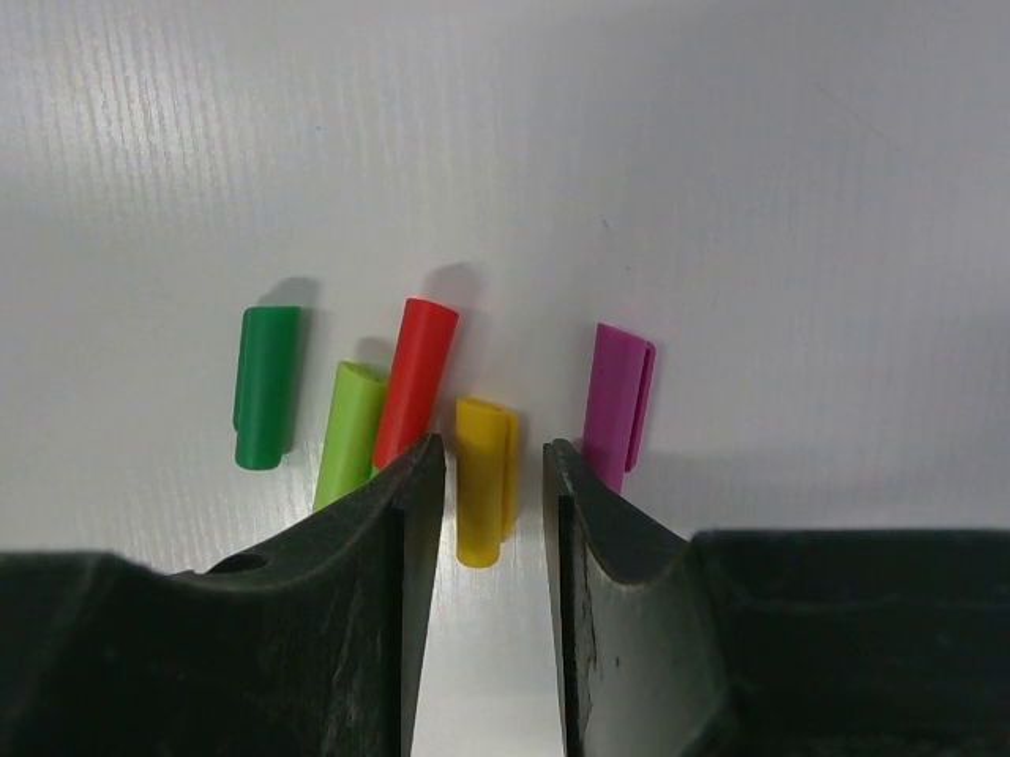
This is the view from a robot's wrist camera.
Give me the range from the camera to the dark green cap at pixel column 265, row 387.
148 millimetres.
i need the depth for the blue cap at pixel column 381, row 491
Not in frame.
Camera distance of the yellow cap at pixel column 485, row 475?
150 millimetres.
